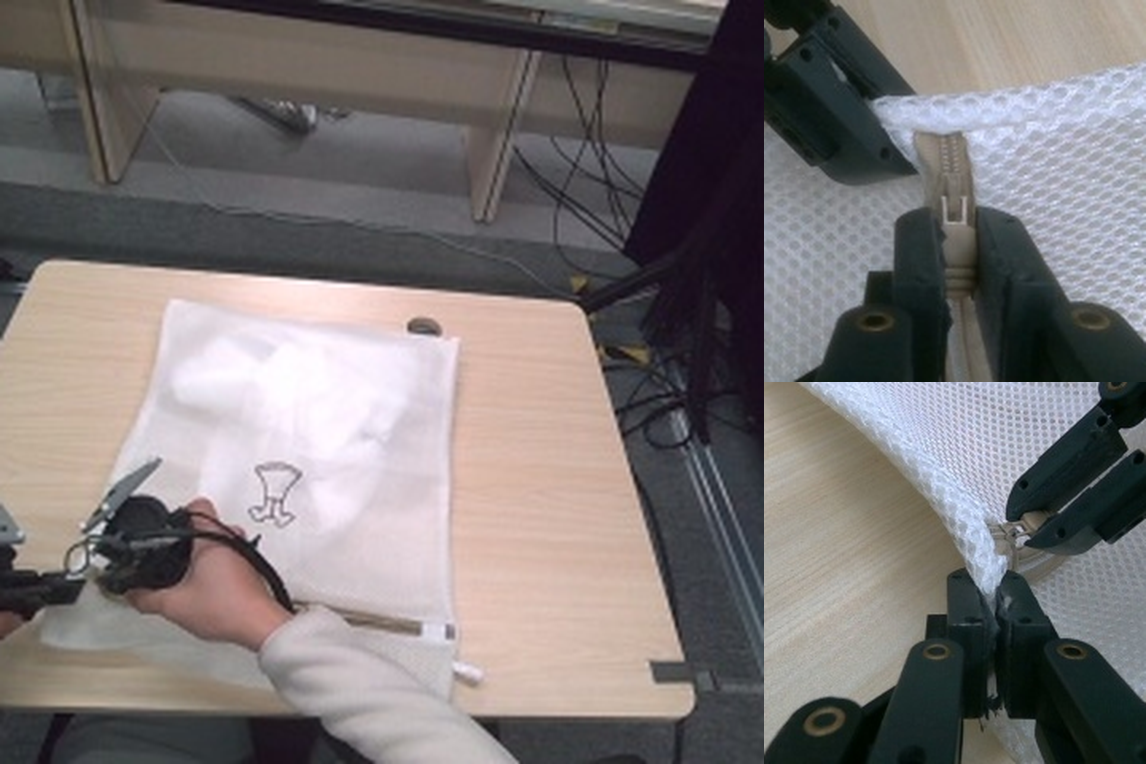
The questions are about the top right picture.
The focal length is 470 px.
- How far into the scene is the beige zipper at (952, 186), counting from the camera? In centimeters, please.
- Approx. 9.9 centimeters.
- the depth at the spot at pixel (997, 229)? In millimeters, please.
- Approx. 88 millimeters.
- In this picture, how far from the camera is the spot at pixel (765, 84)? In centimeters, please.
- Approx. 10.4 centimeters.
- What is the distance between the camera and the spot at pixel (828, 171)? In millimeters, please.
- Approx. 124 millimeters.
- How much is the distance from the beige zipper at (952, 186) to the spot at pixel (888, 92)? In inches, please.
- Approx. 1.1 inches.
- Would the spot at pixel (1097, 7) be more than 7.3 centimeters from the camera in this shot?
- Yes.
